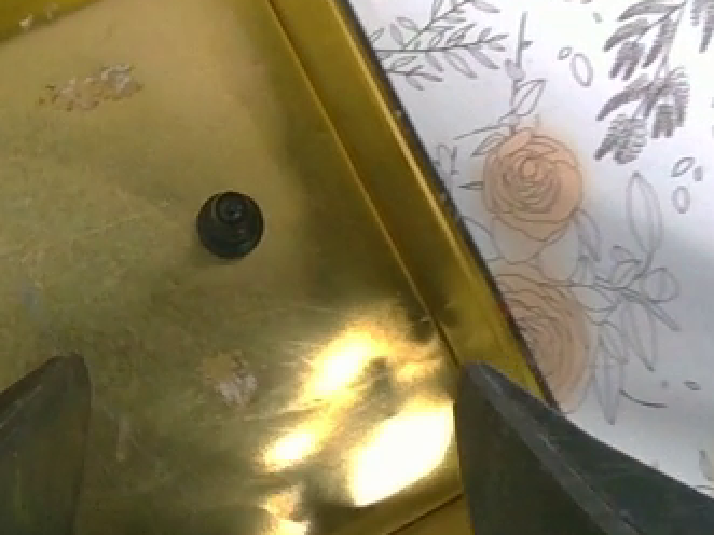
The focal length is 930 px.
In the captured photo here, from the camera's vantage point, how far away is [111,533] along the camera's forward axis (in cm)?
20.6

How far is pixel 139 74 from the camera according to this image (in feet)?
0.73

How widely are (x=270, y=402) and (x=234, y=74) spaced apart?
8.0cm

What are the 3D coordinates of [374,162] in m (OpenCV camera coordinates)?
(0.003, -0.024, 0.218)

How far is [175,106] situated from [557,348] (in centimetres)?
11.1

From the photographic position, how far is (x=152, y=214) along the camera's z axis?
0.22 meters

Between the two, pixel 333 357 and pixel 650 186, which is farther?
pixel 650 186

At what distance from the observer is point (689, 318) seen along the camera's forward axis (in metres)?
0.24

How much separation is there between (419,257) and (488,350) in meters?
0.03

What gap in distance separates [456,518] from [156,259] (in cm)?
9.0

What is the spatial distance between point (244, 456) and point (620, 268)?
0.10m

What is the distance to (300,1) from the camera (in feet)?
0.70

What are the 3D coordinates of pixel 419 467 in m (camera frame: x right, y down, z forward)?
(0.014, 0.047, 0.221)

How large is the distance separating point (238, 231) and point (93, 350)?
43mm

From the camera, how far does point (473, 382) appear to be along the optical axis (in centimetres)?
14.0

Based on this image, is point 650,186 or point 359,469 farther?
point 650,186

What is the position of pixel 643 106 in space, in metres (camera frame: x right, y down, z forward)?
(0.074, -0.042, 0.247)

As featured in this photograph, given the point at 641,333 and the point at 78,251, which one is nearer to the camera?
the point at 78,251

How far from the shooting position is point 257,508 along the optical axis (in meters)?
0.21

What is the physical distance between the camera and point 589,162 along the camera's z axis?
0.24 metres

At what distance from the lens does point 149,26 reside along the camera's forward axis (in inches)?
8.79
